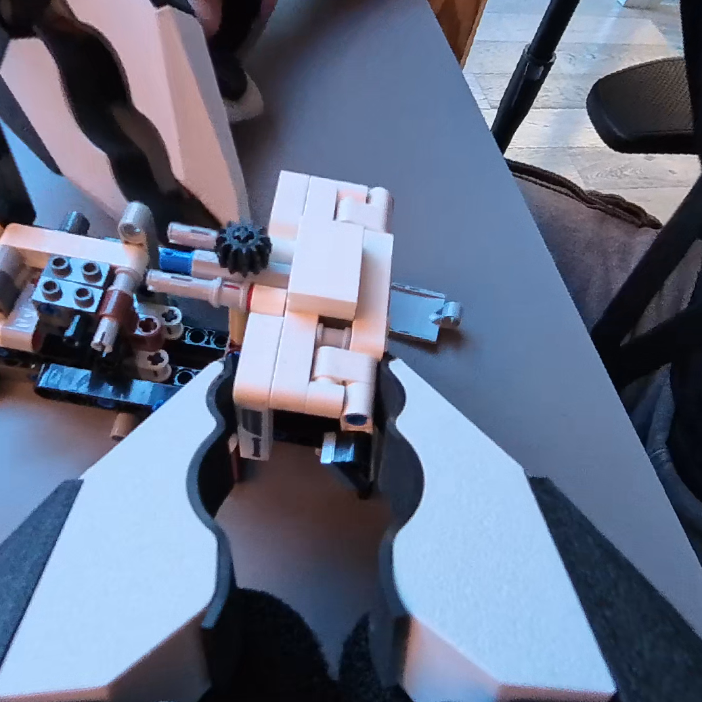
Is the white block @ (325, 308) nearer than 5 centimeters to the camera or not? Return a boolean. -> false
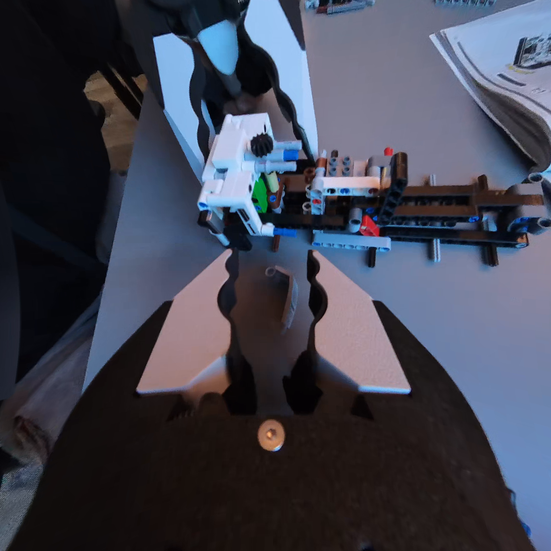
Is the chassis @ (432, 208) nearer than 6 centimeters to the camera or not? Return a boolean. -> false
